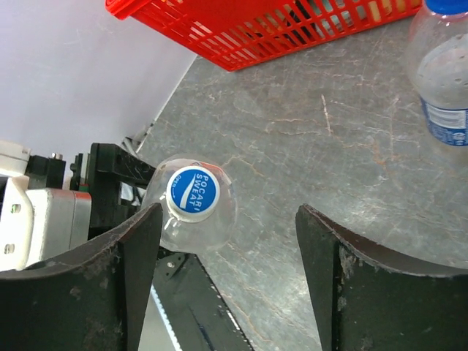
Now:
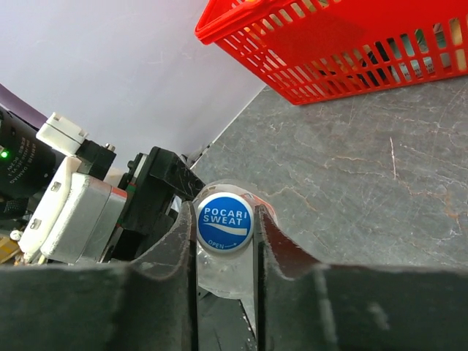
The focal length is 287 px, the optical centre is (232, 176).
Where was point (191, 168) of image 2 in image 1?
[137, 151]
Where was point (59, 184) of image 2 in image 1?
moved
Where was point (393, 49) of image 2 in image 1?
[312, 6]
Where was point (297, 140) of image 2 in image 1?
[237, 108]
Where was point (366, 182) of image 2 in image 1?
[305, 141]
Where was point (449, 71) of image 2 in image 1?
[366, 22]
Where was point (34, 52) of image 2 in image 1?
out of view
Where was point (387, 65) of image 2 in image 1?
[310, 22]
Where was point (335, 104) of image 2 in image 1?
[268, 66]
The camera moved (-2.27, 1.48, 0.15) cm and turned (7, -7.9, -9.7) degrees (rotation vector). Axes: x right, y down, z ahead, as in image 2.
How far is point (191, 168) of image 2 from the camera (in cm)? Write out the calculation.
In image 1: (137, 151)
Lens distortion: small
Corrected for the turn = (137, 151) rotated by (-7, 7.9, 9.7) degrees = (182, 175)
Parallax in x = 182 - 191 = -9 px, too small to triangulate
Estimated depth: about 73.7 cm
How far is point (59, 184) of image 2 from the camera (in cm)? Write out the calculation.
In image 1: it moved, so can't triangulate
Estimated depth: about 14.6 cm
